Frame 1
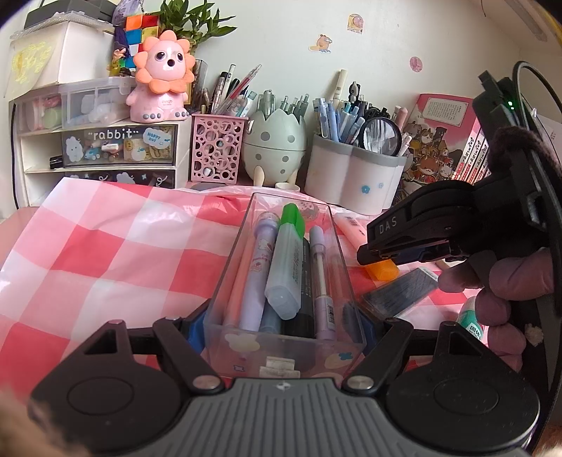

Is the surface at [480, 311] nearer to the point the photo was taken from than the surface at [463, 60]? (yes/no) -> yes
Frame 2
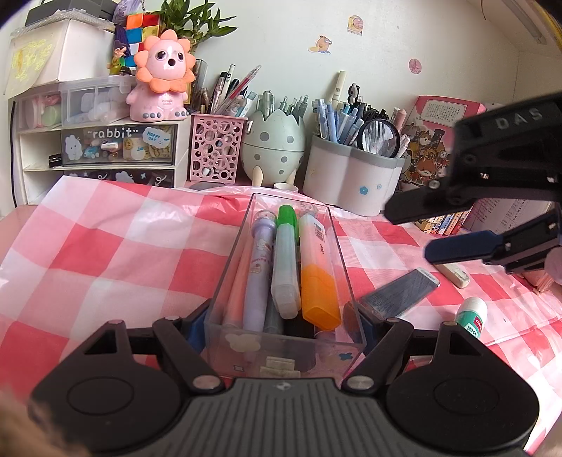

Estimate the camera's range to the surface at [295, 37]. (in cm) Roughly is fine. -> I'd estimate 32 cm.
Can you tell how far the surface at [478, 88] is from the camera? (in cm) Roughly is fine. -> About 38 cm from the camera.
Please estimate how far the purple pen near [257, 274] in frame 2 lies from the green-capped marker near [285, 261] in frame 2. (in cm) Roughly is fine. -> About 2 cm.
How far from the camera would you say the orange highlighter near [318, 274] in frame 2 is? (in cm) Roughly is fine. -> The orange highlighter near [318, 274] in frame 2 sits about 16 cm away.
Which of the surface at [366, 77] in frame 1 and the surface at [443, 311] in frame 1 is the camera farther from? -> That would be the surface at [366, 77] in frame 1.
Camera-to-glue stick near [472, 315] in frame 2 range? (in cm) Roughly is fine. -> Looks like 16 cm.
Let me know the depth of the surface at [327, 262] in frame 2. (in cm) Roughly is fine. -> Depth: 18 cm.
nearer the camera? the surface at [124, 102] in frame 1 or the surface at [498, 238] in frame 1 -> The surface at [498, 238] in frame 1 is closest.
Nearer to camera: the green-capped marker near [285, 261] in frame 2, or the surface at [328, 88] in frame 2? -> I'd say the green-capped marker near [285, 261] in frame 2.
